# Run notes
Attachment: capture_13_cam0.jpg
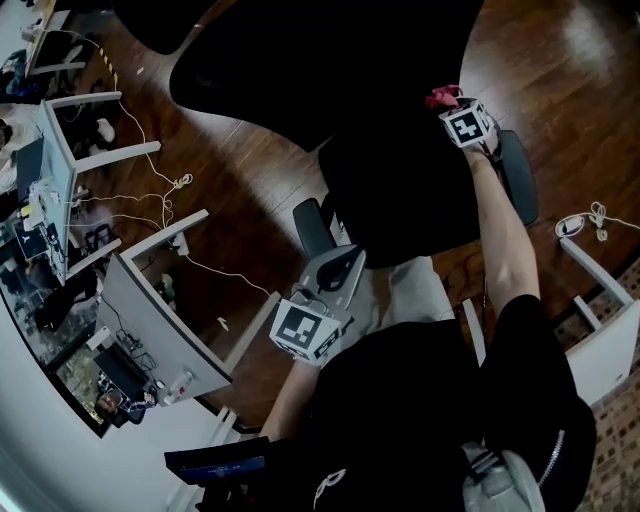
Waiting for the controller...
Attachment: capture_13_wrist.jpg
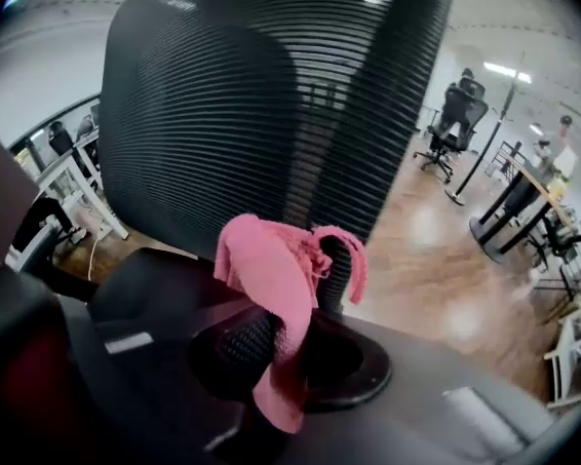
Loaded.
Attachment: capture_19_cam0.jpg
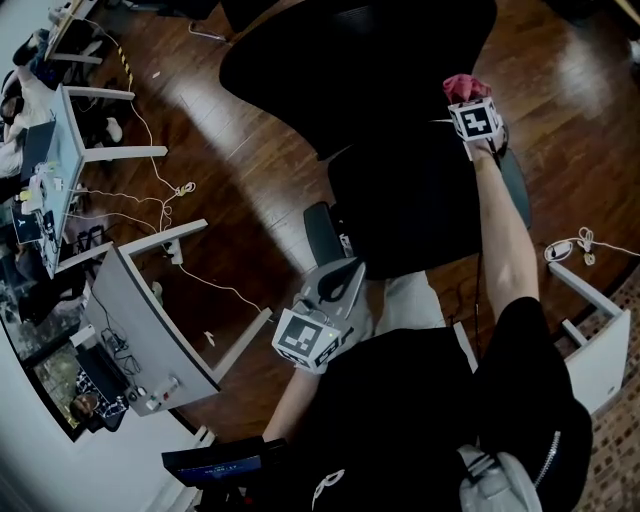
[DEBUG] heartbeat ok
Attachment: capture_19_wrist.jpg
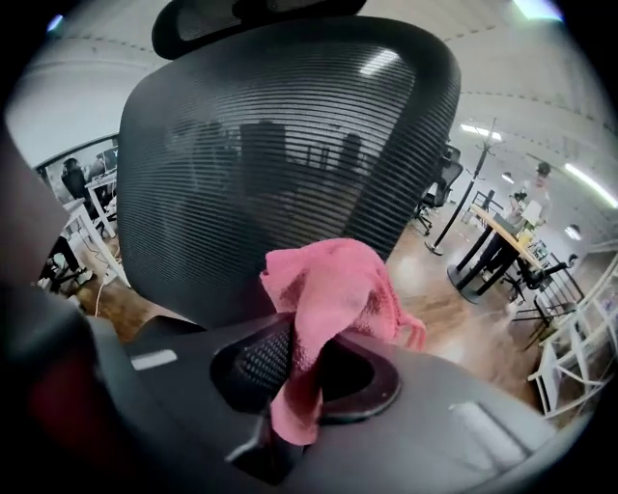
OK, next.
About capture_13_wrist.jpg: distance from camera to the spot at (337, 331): 6.9 centimeters
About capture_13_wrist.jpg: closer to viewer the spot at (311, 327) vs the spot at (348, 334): the spot at (348, 334)
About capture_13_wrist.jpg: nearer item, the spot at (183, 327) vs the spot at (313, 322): the spot at (183, 327)
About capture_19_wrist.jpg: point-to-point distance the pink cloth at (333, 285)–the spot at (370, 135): 9.4 centimeters
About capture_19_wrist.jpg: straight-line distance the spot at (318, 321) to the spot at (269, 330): 2.7 centimeters
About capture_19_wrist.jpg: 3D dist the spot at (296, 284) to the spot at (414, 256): 192.8 centimeters
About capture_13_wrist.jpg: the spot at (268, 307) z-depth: 8.0 centimeters
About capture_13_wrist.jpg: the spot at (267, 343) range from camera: 8.7 centimeters
